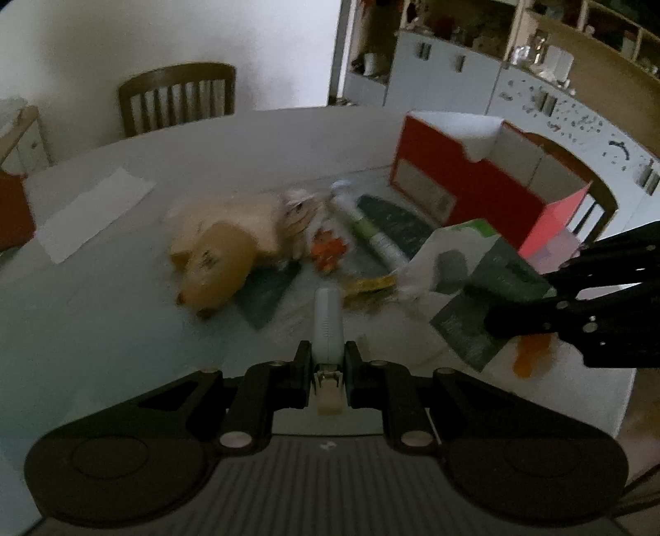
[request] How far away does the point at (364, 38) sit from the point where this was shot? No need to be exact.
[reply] Around 2.37 m
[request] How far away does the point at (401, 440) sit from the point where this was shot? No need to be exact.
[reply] Around 0.06 m
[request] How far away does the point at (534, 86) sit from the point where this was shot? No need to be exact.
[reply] Around 1.34 m
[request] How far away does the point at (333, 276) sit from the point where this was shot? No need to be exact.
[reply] Around 0.28 m
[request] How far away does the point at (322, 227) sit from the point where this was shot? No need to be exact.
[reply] Around 0.32 m
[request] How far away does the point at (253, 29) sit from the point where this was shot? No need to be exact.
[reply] Around 0.88 m
